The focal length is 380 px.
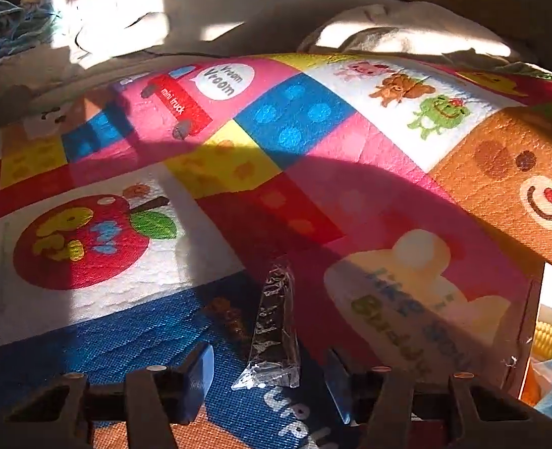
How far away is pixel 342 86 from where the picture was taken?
38.4cm

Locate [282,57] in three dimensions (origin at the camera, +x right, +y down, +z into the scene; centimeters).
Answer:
(0.9, -22.0, 46.1)

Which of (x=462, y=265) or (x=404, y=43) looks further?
(x=404, y=43)

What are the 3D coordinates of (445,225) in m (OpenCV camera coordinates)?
(0.146, -0.002, 0.301)

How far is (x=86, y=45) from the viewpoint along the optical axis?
3.665 ft

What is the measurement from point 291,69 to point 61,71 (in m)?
0.941

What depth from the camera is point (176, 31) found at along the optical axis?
3.806 ft

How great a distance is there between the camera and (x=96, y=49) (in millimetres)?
1103

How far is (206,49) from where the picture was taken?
112.2 centimetres

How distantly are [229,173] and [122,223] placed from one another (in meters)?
0.127

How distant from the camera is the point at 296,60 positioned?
1.465ft

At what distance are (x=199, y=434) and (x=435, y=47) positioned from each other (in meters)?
0.724

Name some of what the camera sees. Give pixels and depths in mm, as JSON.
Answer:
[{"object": "red truck", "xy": [177, 103], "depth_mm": 447}, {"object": "white speech bubble", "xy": [224, 81], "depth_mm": 438}, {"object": "play mat", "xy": [312, 133], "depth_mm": 372}]

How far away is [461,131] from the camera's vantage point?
31.9 centimetres

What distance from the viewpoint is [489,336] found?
0.237 metres

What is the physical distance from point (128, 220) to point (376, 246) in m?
0.205

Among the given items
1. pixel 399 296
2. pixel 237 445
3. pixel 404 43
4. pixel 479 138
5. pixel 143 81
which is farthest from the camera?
pixel 404 43

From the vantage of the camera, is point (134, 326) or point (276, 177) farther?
point (276, 177)
